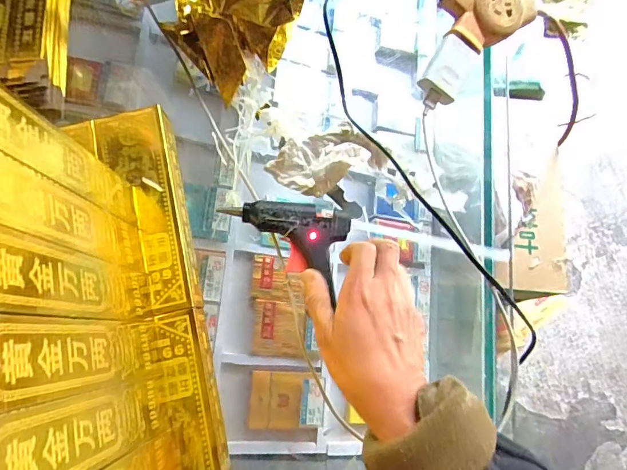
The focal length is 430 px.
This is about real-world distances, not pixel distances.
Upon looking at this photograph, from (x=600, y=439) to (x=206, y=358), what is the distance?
4.026 feet

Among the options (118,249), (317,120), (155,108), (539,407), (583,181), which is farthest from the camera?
(583,181)

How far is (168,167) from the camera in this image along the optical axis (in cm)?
40.1

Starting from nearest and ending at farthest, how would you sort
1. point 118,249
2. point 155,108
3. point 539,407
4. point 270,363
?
point 118,249, point 155,108, point 270,363, point 539,407

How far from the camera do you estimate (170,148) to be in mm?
419

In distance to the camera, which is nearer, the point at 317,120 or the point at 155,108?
the point at 155,108

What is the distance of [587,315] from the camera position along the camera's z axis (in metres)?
1.203

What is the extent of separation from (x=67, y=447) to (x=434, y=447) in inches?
8.23

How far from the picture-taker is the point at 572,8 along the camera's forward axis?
130.1 cm

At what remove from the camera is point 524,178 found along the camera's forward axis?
0.638 m

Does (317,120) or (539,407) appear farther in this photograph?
(539,407)

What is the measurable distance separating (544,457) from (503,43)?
3.332 feet

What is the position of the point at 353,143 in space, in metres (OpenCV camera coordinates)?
(0.039, -0.090, 0.423)

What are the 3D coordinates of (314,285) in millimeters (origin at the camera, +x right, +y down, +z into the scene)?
(1, 41, 356)

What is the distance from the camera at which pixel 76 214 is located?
0.284 meters

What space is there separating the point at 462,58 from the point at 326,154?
164 millimetres

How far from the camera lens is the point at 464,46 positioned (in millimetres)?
425

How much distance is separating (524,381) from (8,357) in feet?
4.065

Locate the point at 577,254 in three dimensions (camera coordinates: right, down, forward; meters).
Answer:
(0.758, 0.057, 1.238)

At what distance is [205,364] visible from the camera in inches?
14.60

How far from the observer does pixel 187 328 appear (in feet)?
1.201

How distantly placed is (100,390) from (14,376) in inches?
2.90
